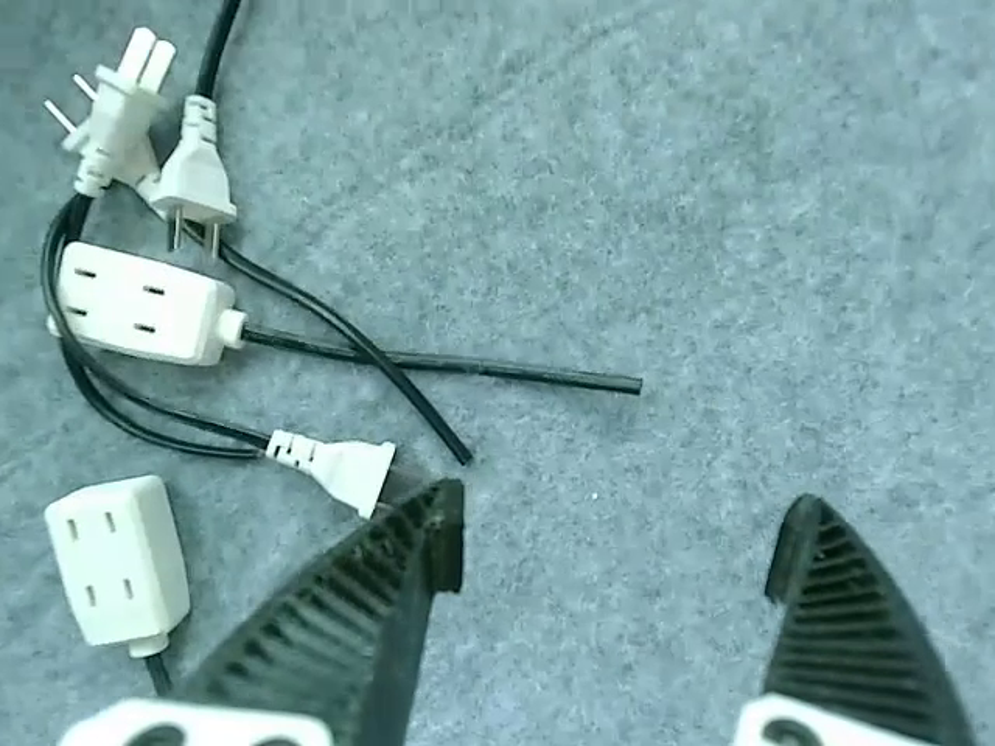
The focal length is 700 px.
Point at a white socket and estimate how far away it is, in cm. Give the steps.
Location: (145, 303)
Edge pixels: (57, 287), (241, 333)
Span in pixels = √((241 − 57)² + (333 − 287)²) = 190 px
Physical span ≈ 5.6 cm
Depth = focal length × physical span / span in pixels = 700 × 5.6 / 190 = 20.6 cm
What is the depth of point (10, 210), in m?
0.24
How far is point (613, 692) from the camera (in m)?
0.23
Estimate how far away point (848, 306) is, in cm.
22.3
